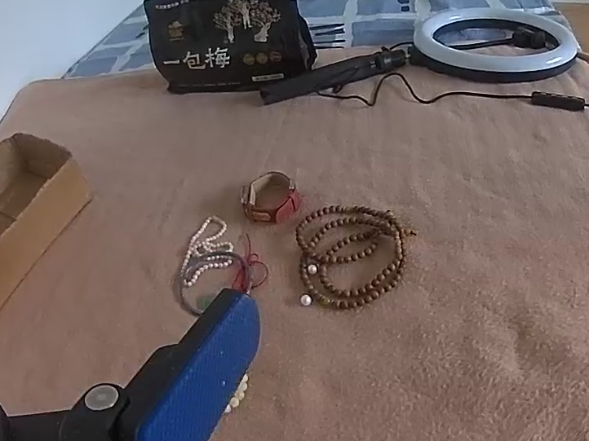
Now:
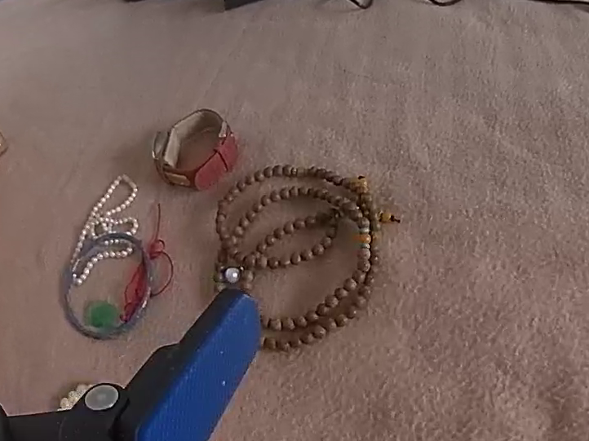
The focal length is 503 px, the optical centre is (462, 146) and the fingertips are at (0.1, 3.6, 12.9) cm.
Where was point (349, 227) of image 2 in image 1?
[386, 238]
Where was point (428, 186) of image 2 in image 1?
[432, 214]
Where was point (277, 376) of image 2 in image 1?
[350, 323]
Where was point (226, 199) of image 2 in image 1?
[300, 226]
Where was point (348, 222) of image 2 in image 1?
[384, 235]
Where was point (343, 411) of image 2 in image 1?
[393, 337]
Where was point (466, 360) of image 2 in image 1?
[464, 304]
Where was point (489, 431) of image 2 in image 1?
[482, 340]
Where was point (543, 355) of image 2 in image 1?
[510, 299]
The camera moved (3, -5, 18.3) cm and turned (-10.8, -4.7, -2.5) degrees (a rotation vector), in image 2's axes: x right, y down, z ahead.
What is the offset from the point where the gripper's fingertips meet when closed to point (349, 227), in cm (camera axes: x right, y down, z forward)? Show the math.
Same point in image 1: (386, 238)
Lens distortion: small
With the camera's turn undone = (386, 238) rotated by (10.8, 4.7, 2.5) degrees = (427, 139)
Disparity in y = 139 − 227 = -88 px
Pixels from centre = 139 − 146 = -7 px
Depth = (focal length × move down − pixels from centre × move ahead) ÷ disparity = (503 × (-5) − (-7) × 18.3) ÷ (-88) = (-2515 − (-128.1)) ÷ (-88) = -2386.9 ÷ (-88) = 27.1 cm
Right of the camera = (x − centre x) × depth ÷ focal length = (349 − 462) × 27.1 ÷ 503 = -6.1 cm
Down from the camera = (y − centre y) × depth ÷ focal length = (227 − 146) × 27.1 ÷ 503 = 4.4 cm
From the fingertips = (right, down, depth) − fingertips = (-6.1, 4.4, 27.1) − (0.1, 3.6, 12.9) = (-6.2, 0.8, 14.2) cm
Between the fingers? no
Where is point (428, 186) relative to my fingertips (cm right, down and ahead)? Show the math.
Same point in image 1: (432, 214)
Lens distortion: small
With the camera's turn undone = (432, 214) rotated by (10.8, 4.7, 2.5) degrees = (473, 118)
Disparity in y = 118 − 186 = -68 px
Pixels from centre = 118 − 146 = -28 px
Depth = (focal length × move down − pixels from centre × move ahead) ÷ disparity = (503 × (-5) − (-28) × 18.3) ÷ (-68) = (-2515 − (-512.4)) ÷ (-68) = -2002.6 ÷ (-68) = 29.4 cm
Right of the camera = (x − centre x) × depth ÷ focal length = (428 − 462) × 29.4 ÷ 503 = -2.0 cm
Down from the camera = (y − centre y) × depth ÷ focal length = (186 − 146) × 29.4 ÷ 503 = 2.3 cm
From the fingertips = (right, down, depth) − fingertips = (-2.0, 2.3, 29.4) − (0.1, 3.6, 12.9) = (-2.1, -1.3, 16.5) cm
Between the fingers? no
